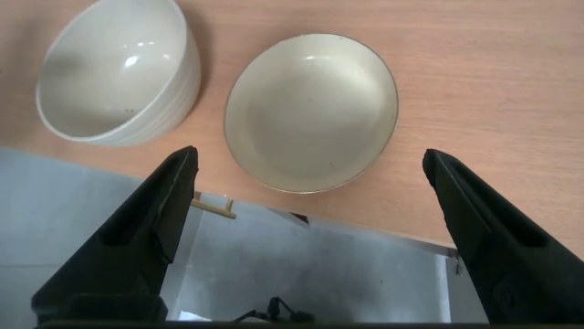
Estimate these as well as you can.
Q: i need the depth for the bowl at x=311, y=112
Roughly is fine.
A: 29 centimetres.
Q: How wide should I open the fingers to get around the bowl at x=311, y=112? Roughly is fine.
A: 16 centimetres.
